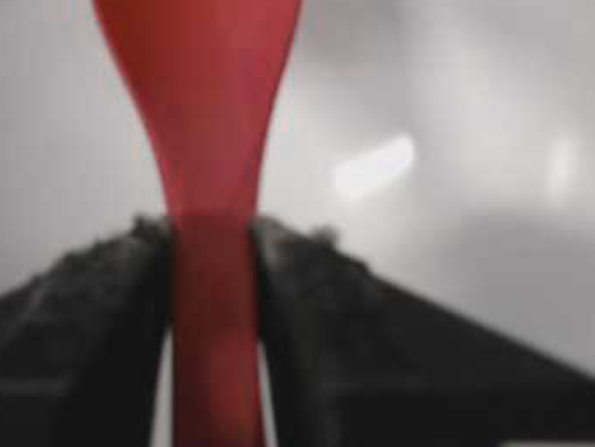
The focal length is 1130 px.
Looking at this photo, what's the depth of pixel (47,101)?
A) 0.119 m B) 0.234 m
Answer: B
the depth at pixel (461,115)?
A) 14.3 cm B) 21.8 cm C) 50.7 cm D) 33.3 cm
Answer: B
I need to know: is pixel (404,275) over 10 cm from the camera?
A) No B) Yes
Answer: B
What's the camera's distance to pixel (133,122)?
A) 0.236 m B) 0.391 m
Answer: A
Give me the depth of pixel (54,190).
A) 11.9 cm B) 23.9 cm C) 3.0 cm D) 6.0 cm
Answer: B
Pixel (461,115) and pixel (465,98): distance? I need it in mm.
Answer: 3 mm.
